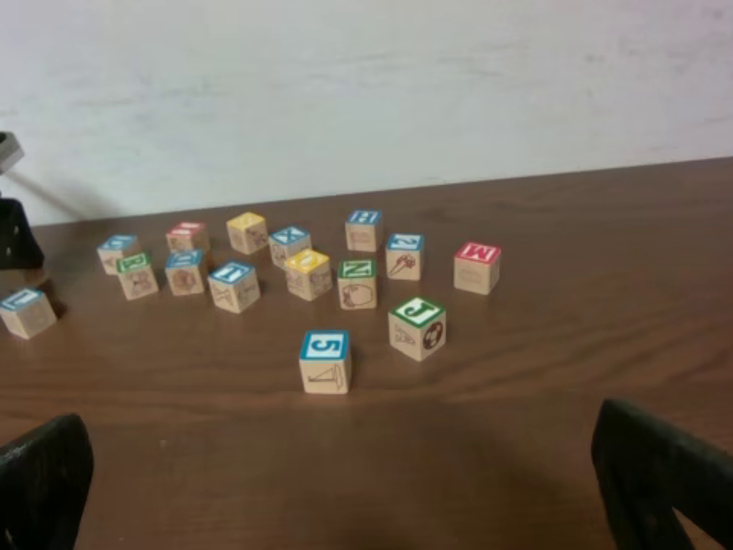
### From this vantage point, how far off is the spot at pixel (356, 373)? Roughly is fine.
approx. 0.35 meters

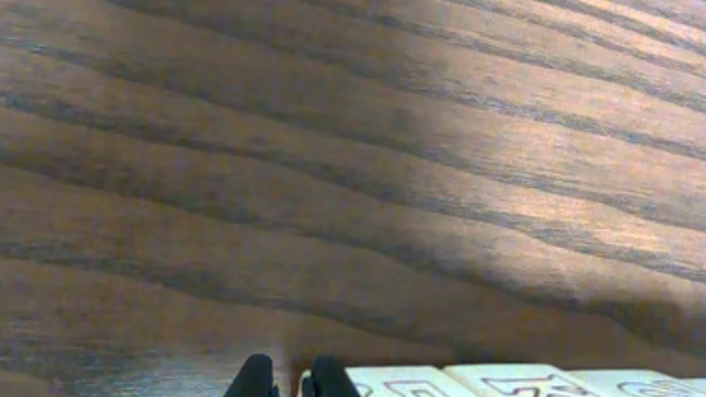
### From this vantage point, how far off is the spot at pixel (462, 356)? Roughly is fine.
approx. 0.13 meters

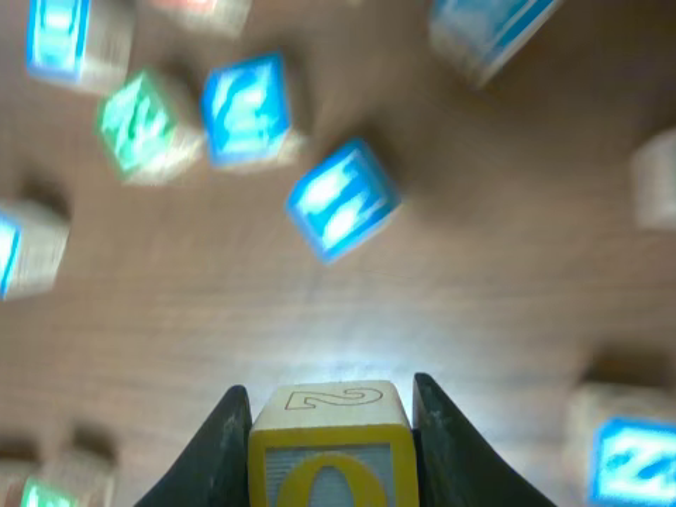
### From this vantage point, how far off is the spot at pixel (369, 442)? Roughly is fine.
approx. 0.08 meters

